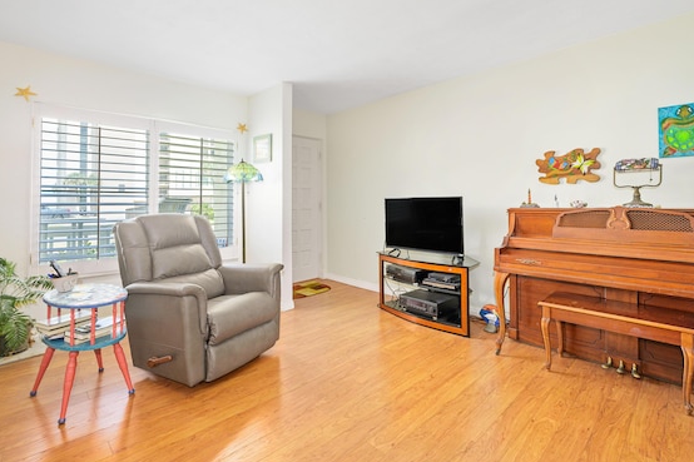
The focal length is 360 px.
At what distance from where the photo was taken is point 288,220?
3.95 meters

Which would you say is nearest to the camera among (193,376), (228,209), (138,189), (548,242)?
(193,376)

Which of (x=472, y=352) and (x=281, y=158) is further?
(x=281, y=158)

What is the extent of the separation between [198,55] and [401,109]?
2.28m

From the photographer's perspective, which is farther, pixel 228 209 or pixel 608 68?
pixel 228 209

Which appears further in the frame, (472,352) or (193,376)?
(472,352)

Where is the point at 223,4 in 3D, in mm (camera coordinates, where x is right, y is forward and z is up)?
(-818, 2419, 1507)

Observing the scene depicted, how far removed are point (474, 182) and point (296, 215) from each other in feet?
8.62

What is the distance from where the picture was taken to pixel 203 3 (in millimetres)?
2414

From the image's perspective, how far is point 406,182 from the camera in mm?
4360

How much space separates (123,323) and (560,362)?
299cm

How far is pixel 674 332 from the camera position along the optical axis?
197cm

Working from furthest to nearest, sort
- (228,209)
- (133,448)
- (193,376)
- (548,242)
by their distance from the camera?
(228,209) > (548,242) > (193,376) > (133,448)

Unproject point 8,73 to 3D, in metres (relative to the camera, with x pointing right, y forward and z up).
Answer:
(-2.78, 3.02, 1.29)

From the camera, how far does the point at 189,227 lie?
2974 millimetres

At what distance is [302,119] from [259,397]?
400 centimetres

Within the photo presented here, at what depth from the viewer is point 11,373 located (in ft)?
8.27

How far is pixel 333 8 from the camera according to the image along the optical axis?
2443mm

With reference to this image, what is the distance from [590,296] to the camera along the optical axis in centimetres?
257

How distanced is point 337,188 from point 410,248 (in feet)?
6.32

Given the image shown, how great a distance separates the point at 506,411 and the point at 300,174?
4123 millimetres

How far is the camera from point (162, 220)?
280 centimetres

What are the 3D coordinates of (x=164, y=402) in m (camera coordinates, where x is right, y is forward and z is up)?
(-1.07, 2.12, -1.01)
